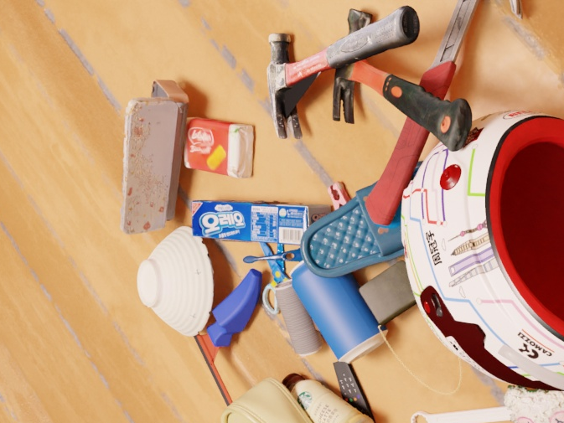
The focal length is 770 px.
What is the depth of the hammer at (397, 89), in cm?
84.9
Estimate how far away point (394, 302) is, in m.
0.978
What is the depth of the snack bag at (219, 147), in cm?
113.7
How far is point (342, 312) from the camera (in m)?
1.005
